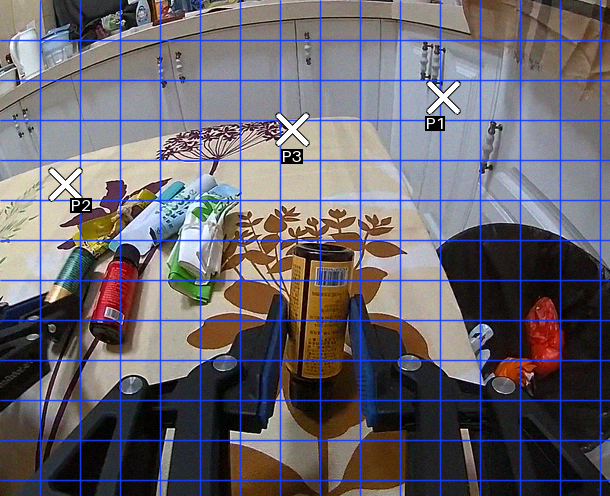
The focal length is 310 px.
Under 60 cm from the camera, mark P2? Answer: yes
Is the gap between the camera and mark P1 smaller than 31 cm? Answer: no
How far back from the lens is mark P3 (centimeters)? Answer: roughly 35.2 cm
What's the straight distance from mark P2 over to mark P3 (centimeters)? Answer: roughly 31.9 cm
